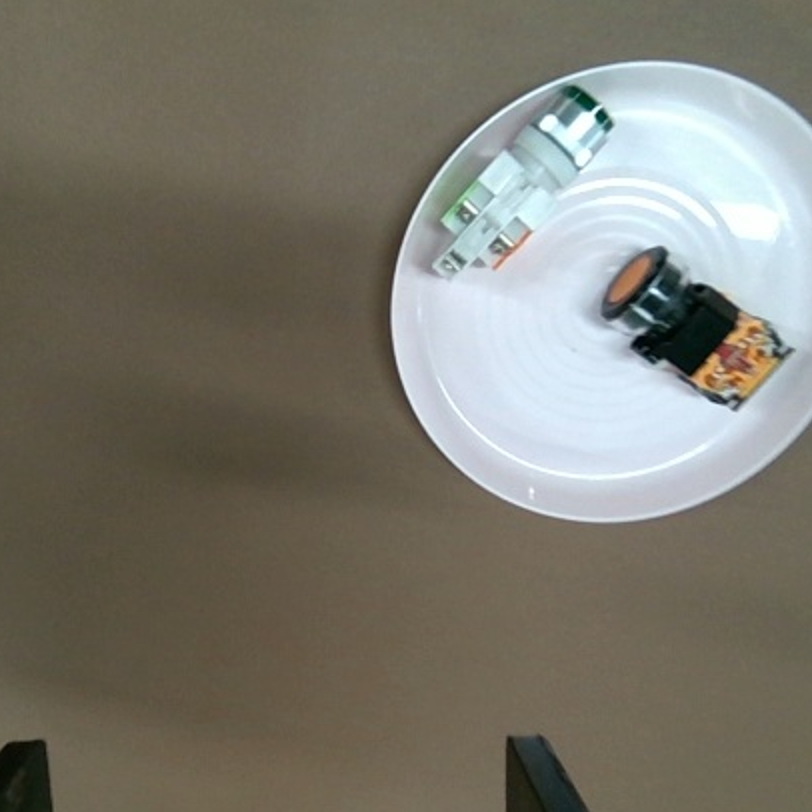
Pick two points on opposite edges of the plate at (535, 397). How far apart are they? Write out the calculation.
Actual size ~ 18.4 cm
Edge pixels: (629, 65), (629, 519)
Size in pixels = 519 - 65 = 454 px
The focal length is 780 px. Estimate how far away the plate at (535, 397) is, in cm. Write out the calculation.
Distance from the camera = focal length * actual size / size in pixels = 780 * 18.4 / 454 = 31.6 cm
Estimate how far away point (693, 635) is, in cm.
37.4
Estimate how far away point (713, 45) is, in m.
0.295
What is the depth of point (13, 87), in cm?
33.1
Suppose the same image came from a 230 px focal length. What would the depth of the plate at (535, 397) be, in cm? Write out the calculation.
Distance from the camera = focal length * actual size / size in pixels = 230 * 18.4 / 454 = 9.3 cm
